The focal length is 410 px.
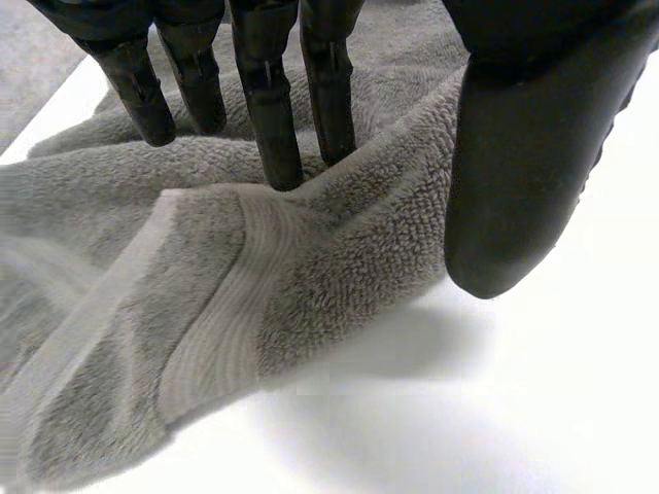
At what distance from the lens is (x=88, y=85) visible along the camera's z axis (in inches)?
22.39

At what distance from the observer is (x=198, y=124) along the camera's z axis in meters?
0.169

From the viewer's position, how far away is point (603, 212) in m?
0.171

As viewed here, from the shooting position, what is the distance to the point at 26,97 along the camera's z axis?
0.597 meters

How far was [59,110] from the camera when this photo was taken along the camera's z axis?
0.562 meters

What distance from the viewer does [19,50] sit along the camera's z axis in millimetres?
594

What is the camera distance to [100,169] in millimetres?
241

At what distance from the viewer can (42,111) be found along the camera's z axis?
1.977ft

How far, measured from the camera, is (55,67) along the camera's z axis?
0.637 meters

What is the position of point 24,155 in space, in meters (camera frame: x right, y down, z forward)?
(-0.394, -0.122, 0.515)

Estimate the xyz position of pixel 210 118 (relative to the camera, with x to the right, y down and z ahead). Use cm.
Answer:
(-4.9, -5.4, 16.6)
